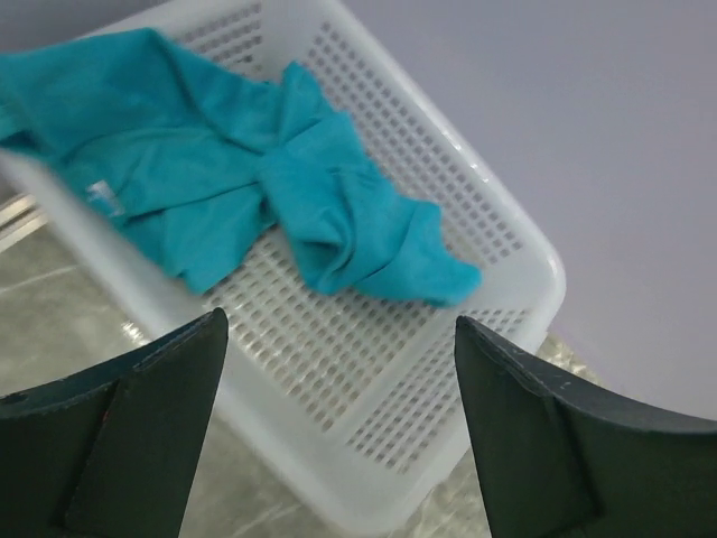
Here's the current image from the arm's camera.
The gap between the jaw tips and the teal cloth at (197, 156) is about 26 cm.
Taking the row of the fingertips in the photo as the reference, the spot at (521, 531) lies below it.
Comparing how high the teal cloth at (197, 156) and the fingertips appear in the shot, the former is higher.
